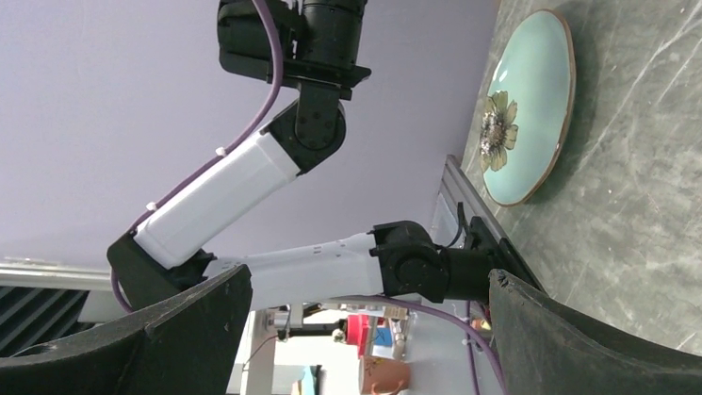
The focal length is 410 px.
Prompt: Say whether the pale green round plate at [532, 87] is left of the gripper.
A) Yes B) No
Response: B

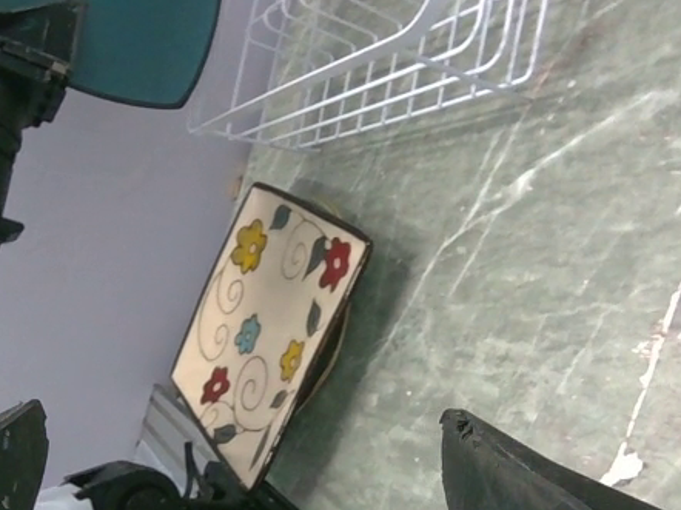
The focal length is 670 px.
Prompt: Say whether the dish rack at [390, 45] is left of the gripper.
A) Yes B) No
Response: B

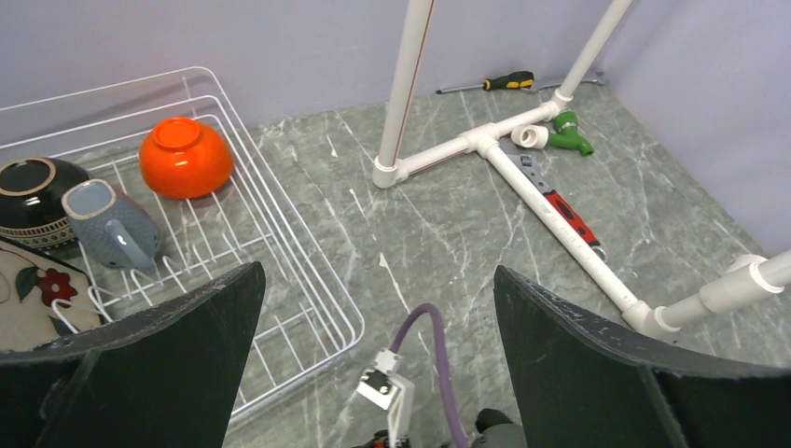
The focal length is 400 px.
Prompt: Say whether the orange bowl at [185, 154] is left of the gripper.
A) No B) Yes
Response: B

